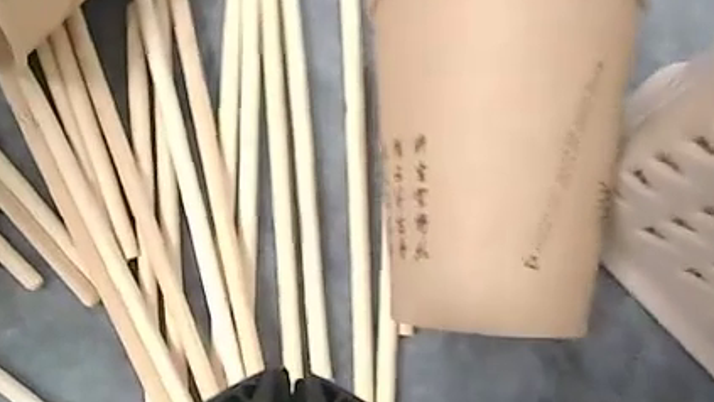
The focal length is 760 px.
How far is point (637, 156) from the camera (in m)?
0.201
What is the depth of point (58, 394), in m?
0.229
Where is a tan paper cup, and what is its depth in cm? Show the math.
Pixel: (505, 49)
Edge pixels: (382, 145), (616, 145)
Apparent size = 616 − 382 = 234 px
Real size ≈ 5.9 cm
Distance = focal length × real size / apparent size = 760 × 5.9 / 234 = 19.2 cm
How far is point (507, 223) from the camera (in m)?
0.183
